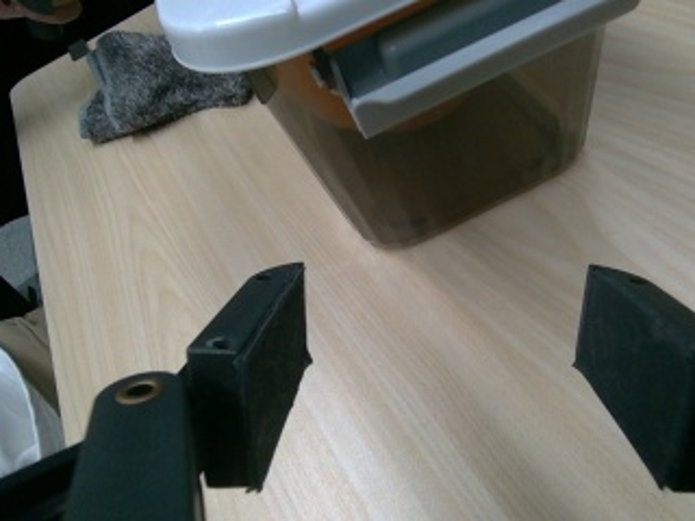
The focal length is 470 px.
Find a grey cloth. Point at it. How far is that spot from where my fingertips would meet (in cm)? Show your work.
Where the fingertips would meet: at (434, 297), depth ≈ 11.2 cm
Grey cloth: at (153, 92), depth ≈ 35.6 cm
Ahead = object depth - fingertip depth = 35.6 - 11.2 = 24.4 cm
Right of the fingertips ≈ -19.4 cm
Down from the fingertips ≈ -13.7 cm
Distance = sqrt(ahead^2 + right^2 + down^2) = sqrt(24.4^2 + (-19.4)^2 + (-13.7)^2) = 34.1 cm
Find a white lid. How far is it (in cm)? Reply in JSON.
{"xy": [229, 35], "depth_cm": 12.1}
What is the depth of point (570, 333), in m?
0.189
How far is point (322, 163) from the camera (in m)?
0.181
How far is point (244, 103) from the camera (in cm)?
36.2
